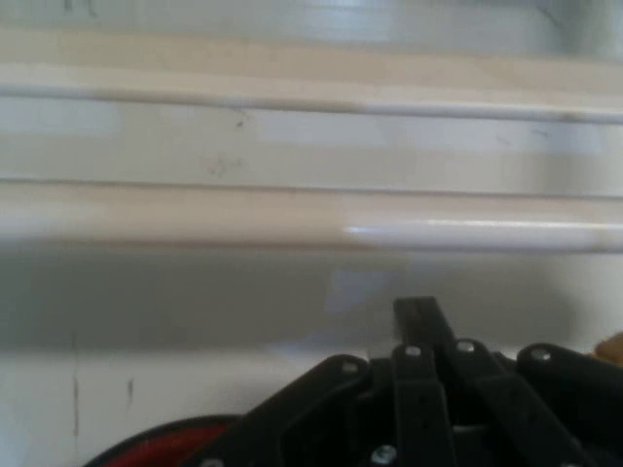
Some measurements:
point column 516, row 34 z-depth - 37.1 cm.
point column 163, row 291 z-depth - 29.2 cm.
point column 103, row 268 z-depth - 29.2 cm.
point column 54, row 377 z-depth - 27.3 cm.
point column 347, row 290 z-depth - 30.4 cm.
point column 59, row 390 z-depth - 27.2 cm.
